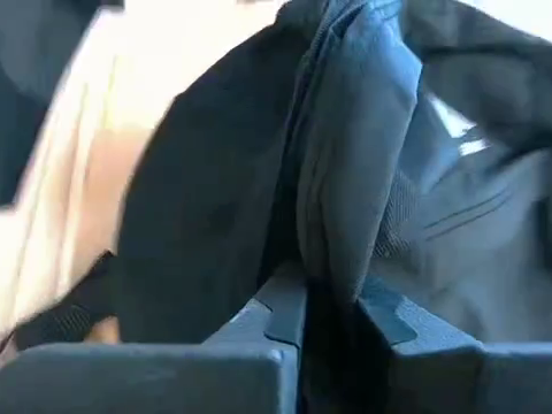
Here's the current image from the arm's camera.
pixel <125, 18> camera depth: 252 mm.
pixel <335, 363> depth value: 84 mm.
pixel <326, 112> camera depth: 94 mm.
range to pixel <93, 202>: 222 mm.
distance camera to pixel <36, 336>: 198 mm.
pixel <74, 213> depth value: 218 mm.
